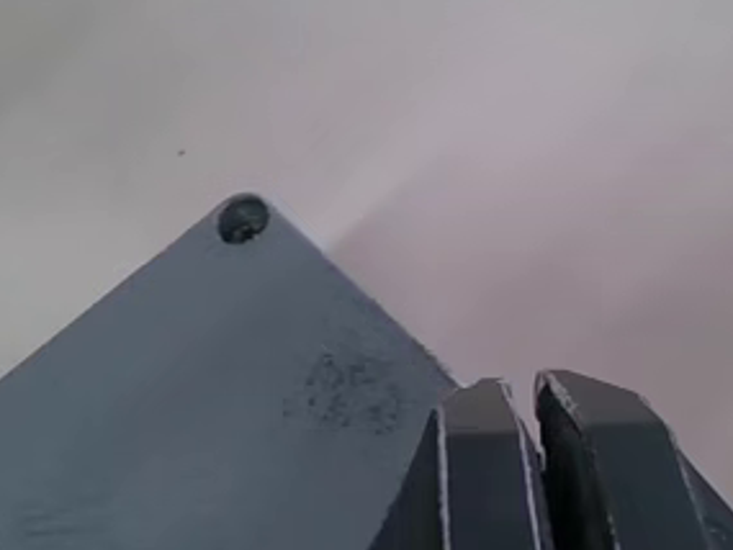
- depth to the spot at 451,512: 0.071 metres
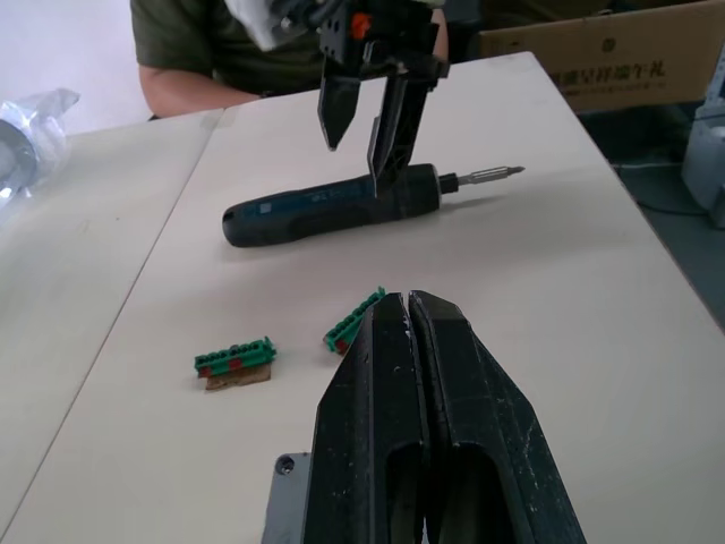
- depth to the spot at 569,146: 0.384 metres
